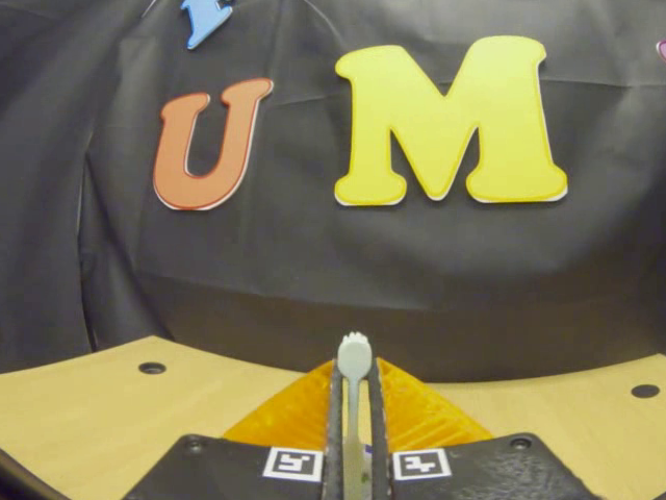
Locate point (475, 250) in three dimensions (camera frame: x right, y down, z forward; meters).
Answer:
(0.211, 0.005, 0.464)

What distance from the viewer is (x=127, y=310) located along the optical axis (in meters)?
0.746

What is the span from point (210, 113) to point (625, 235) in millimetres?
854

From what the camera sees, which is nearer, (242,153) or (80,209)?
(242,153)

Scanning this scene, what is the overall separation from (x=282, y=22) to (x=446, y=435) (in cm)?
83.4

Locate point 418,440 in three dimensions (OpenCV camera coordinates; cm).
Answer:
(2.4, 6.6, 8.2)

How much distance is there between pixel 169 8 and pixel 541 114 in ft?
3.965

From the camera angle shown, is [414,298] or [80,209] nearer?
[414,298]

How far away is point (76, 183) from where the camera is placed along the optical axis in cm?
73.3

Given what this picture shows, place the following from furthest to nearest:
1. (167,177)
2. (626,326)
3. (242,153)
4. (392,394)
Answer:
(167,177), (242,153), (626,326), (392,394)

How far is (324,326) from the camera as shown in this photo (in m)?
0.559

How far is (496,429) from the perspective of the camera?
356 millimetres

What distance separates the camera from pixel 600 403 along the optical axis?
0.337 m

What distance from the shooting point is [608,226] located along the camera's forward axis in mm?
371

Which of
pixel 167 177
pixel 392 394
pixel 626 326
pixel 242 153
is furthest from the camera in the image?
pixel 167 177

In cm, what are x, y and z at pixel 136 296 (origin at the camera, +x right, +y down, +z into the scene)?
(-50.0, 14.8, 73.6)

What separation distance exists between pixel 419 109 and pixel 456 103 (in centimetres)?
6.2

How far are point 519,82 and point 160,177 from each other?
776mm

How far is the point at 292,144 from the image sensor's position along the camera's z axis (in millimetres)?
575

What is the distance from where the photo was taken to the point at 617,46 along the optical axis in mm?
303

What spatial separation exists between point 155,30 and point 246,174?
803 millimetres

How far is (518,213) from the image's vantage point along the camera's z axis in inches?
17.09
